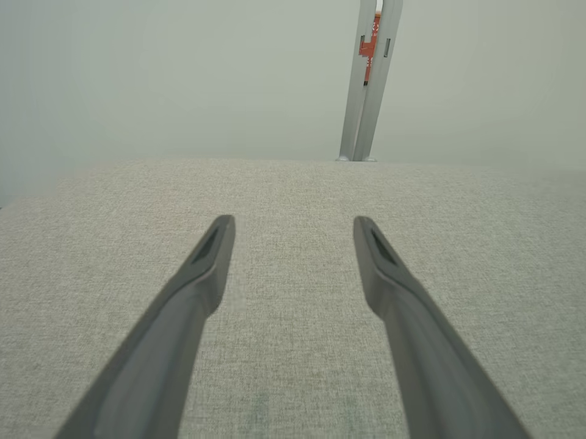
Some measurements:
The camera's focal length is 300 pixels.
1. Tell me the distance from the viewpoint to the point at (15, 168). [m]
0.720
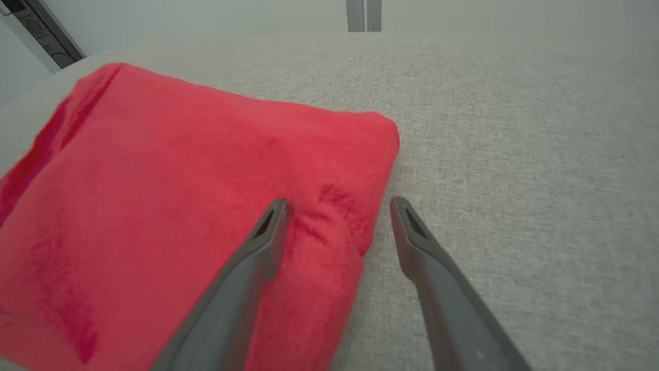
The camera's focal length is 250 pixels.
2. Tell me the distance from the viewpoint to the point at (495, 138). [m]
0.156
